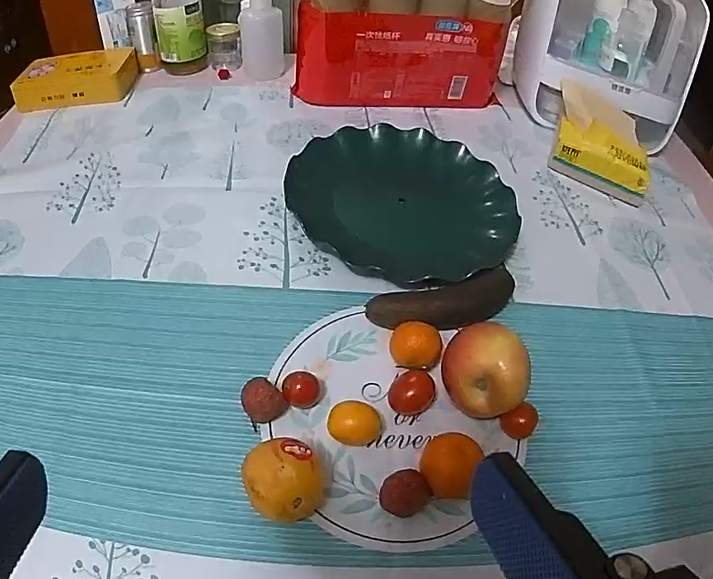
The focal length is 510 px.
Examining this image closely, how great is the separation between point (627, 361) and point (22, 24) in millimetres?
2223

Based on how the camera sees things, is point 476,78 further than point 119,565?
Yes

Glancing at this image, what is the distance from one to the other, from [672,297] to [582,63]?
0.33 metres

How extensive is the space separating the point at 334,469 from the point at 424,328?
0.12m

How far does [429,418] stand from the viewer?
37.1cm

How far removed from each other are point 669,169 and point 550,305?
43.5 cm

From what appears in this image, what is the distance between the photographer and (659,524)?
1.072ft

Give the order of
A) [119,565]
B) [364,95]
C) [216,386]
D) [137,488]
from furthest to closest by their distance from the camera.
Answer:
[364,95], [216,386], [137,488], [119,565]

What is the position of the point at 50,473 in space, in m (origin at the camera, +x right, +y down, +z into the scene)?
(-0.214, 0.133, 0.297)

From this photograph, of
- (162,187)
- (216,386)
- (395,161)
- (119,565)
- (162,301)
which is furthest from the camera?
(395,161)

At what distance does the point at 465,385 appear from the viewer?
34.6cm

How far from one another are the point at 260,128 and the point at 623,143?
0.47 metres

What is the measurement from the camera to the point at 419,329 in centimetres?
37.7

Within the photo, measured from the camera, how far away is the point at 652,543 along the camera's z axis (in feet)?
1.04

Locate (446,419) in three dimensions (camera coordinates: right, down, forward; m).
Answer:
(0.070, 0.096, 0.372)

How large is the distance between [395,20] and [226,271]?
1.204ft

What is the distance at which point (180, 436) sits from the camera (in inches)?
13.18

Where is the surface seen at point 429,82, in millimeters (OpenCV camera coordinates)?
(106, -275, 640)

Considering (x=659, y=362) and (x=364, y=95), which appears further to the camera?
(x=364, y=95)

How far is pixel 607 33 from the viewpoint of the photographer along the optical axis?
0.62 meters

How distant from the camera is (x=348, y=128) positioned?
22.32 inches

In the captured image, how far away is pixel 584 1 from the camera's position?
618mm
